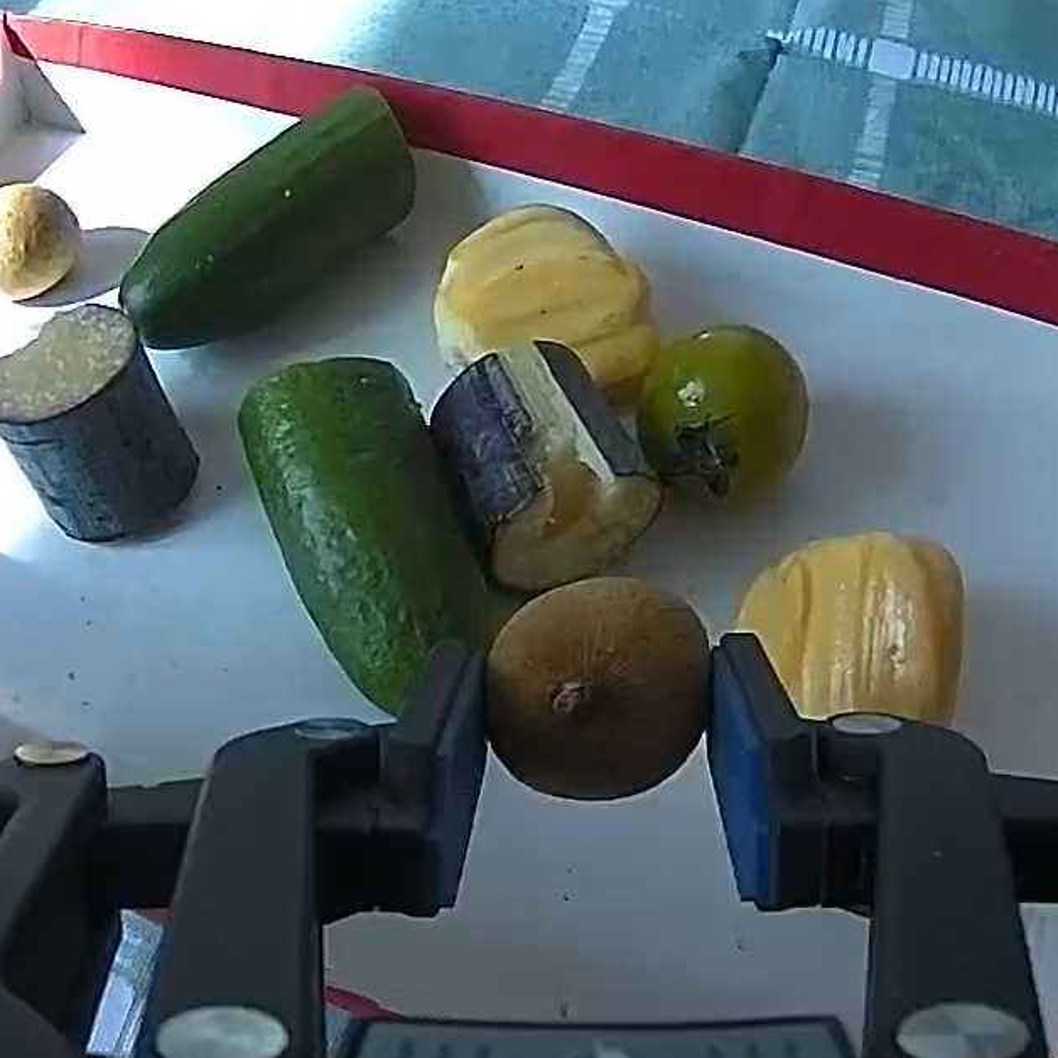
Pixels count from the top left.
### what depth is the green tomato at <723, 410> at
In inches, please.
Approx. 9 in.

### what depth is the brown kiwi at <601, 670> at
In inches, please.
Approx. 5 in.

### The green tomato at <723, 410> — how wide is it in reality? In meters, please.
Approx. 0.03 m.

